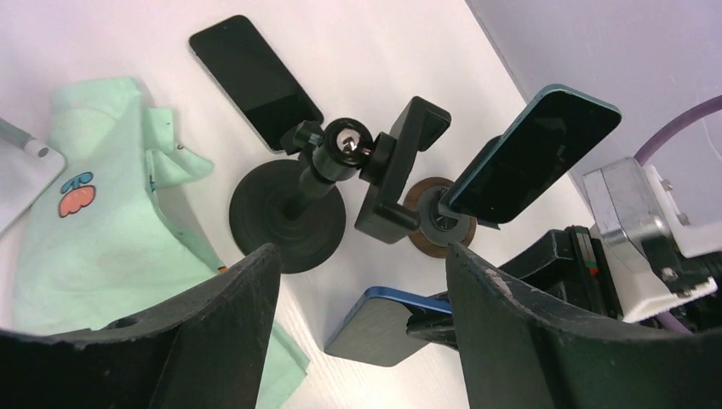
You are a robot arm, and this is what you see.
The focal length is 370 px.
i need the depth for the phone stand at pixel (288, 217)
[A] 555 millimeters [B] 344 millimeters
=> [B] 344 millimeters
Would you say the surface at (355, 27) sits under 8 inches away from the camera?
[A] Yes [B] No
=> [B] No
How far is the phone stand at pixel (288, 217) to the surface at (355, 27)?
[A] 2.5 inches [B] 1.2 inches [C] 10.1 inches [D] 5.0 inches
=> [C] 10.1 inches
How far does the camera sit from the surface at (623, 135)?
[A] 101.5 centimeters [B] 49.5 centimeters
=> [B] 49.5 centimeters
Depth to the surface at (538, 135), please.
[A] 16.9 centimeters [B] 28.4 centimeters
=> [B] 28.4 centimeters
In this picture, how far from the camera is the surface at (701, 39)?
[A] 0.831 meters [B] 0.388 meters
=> [B] 0.388 meters
